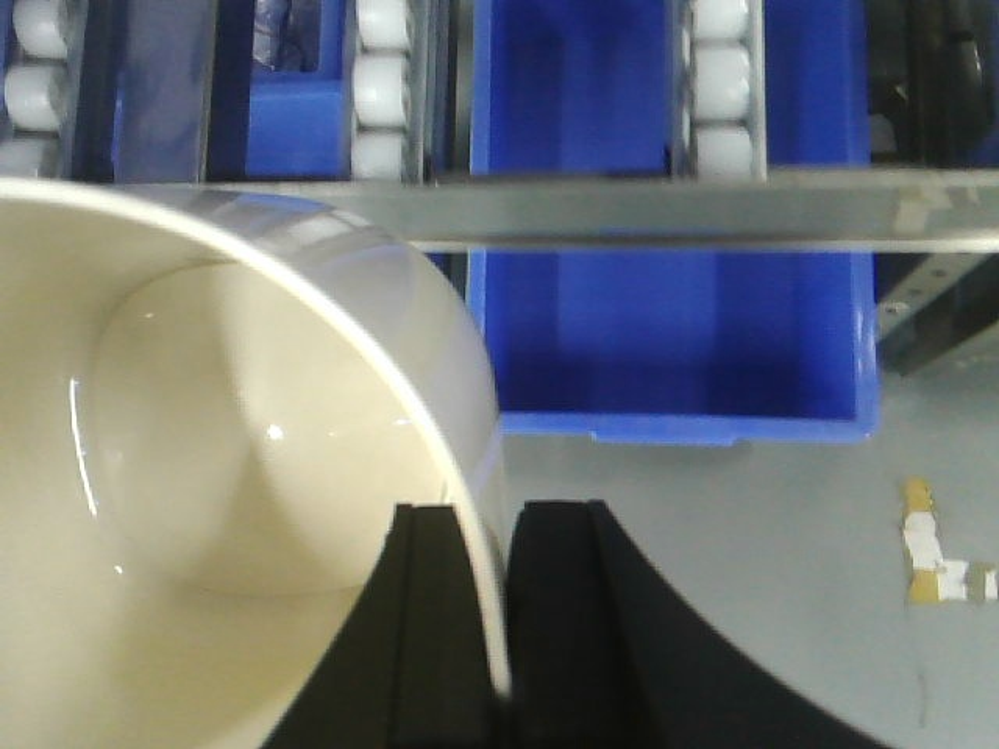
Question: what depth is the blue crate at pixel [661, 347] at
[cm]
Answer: 91.1 cm

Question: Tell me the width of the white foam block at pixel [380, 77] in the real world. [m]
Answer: 0.024 m

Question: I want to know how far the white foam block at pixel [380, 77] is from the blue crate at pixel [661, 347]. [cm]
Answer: 63.4 cm

